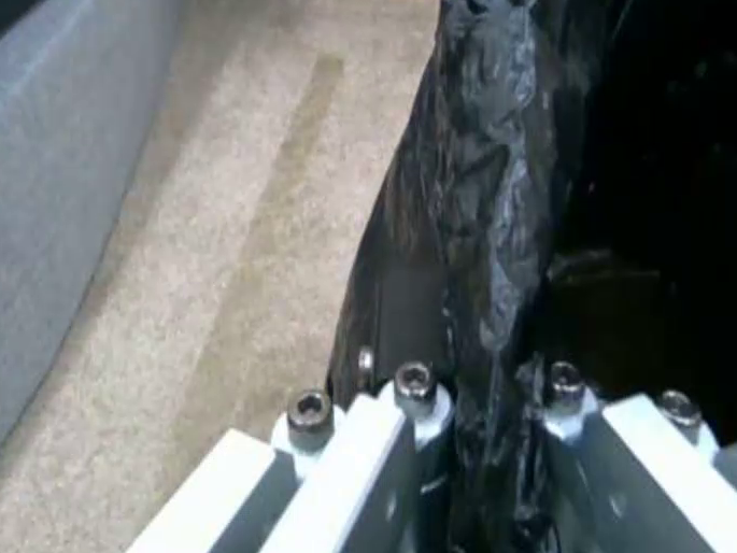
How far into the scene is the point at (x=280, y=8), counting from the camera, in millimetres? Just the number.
912
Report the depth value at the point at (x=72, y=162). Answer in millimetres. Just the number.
506
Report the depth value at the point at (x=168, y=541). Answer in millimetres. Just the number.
72
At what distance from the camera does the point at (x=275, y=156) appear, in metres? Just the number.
0.667
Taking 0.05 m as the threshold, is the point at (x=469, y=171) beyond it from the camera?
yes
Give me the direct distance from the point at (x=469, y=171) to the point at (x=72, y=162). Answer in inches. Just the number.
19.8
